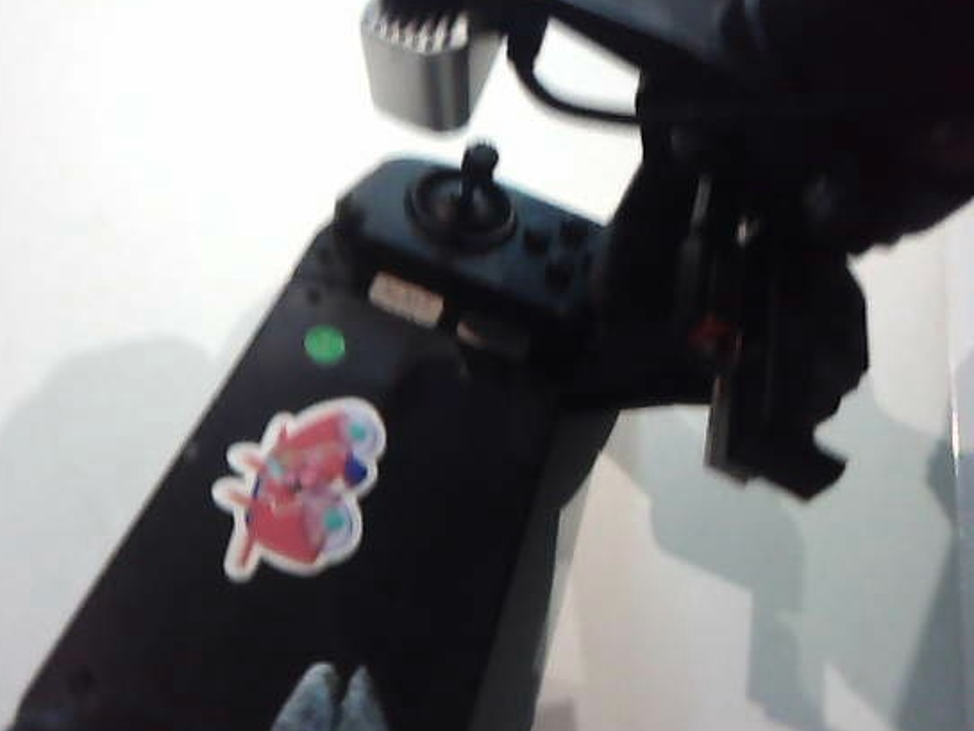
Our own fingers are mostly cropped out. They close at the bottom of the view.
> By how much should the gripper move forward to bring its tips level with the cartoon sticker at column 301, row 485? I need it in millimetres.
84 millimetres from the fingertips.
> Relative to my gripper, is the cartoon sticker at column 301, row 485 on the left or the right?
Left, no doubt.
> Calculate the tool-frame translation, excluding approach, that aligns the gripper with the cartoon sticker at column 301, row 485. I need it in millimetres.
Shift 18 millimetres to the left and 30 millimetres down.
